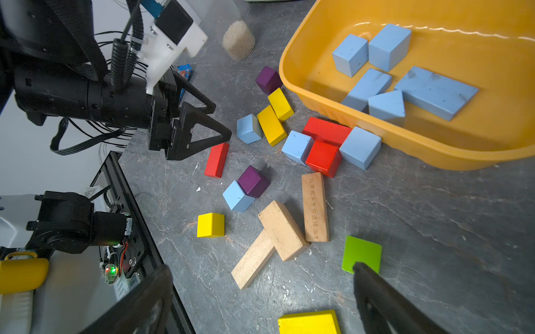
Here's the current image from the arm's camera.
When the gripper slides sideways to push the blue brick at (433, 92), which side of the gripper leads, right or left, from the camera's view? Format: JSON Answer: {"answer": "right"}
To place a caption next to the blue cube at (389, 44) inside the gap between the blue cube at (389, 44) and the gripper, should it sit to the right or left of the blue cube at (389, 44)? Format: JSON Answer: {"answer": "left"}
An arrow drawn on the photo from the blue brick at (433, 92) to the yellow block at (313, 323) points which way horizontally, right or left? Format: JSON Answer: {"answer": "left"}
